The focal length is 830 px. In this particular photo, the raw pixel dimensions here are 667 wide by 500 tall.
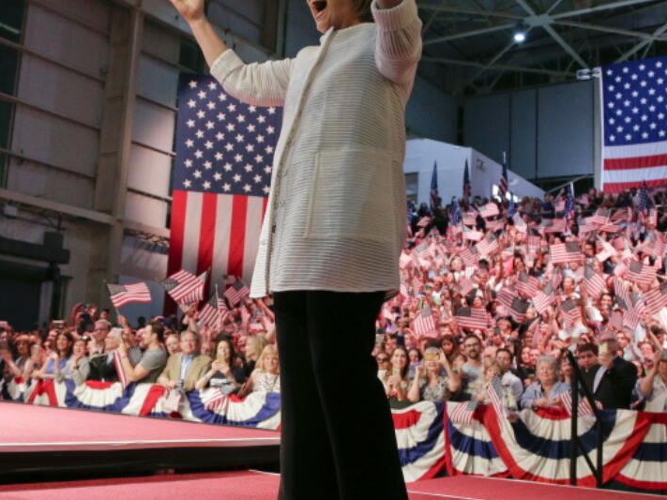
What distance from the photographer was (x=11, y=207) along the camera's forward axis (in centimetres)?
1428

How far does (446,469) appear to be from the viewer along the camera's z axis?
22.4 feet

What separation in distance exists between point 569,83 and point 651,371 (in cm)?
1829

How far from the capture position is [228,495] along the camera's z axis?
2.73m

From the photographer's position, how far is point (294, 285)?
1.73 meters

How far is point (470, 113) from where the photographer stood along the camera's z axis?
25254mm

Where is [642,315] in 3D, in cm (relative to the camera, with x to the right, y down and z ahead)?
(307, 65, 834)

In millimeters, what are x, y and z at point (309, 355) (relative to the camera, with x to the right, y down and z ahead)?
(-54, 233, 1850)

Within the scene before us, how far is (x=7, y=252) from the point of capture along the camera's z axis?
556 inches

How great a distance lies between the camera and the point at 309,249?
68.4 inches

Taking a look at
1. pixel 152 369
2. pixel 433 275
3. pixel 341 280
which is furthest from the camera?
pixel 433 275

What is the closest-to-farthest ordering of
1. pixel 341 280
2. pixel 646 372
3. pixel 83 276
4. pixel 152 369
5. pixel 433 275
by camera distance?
pixel 341 280 < pixel 646 372 < pixel 152 369 < pixel 433 275 < pixel 83 276

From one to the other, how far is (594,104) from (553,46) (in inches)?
84.6

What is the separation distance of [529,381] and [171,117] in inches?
466

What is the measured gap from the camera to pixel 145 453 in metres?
3.40

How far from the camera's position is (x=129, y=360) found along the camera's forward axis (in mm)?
8748

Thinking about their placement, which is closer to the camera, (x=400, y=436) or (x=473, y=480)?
(x=473, y=480)

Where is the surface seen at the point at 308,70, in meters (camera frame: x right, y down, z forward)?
(-0.06, -0.42, 1.95)

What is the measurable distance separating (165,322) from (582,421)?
6932 mm

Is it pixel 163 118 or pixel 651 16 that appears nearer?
pixel 163 118

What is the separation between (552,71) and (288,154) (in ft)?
74.3

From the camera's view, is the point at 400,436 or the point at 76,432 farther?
the point at 400,436

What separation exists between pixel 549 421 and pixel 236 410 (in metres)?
2.86
